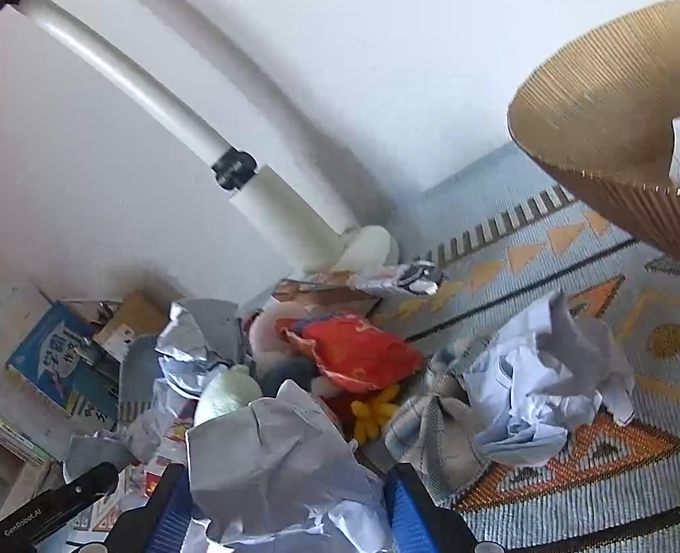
**distance pixel (352, 180) and the white crumpled paper ball located at (282, 481)
Answer in a sentence.**
A string stretched from pixel (352, 180) to the white crumpled paper ball located at (282, 481) would measure 32.7 cm.

**Of the two, the white crumpled paper ball located at (282, 481) and pixel (458, 510), which one is farther back? Answer in a sentence.**
Checking the white crumpled paper ball located at (282, 481) against pixel (458, 510), the farther from the camera turns out to be pixel (458, 510).

**How far is pixel (434, 431) located from pixel (314, 485)? Answer in a sentence.**
The real-world distance between pixel (434, 431) and pixel (314, 485) is approximately 6.9 cm.

**what is distance of pixel (525, 102) to the camera
Tell me briefly.**
Along the camera's viewing axis, pixel (525, 102) is 19.3 cm out.

**Estimate depth: pixel (529, 280). Answer in a sentence.**
From where the picture was taken, pixel (529, 280) is about 19.1 cm away.

**How far is it from pixel (529, 280) over to pixel (458, 510)? Answer in a sentence.**
A string stretched from pixel (529, 280) to pixel (458, 510) would measure 11.6 cm.

**Which one's nearer, pixel (352, 180) or pixel (545, 309)? Answer in a sentence.**
Looking at pixel (352, 180) and pixel (545, 309), what sits nearer the lens is pixel (545, 309).

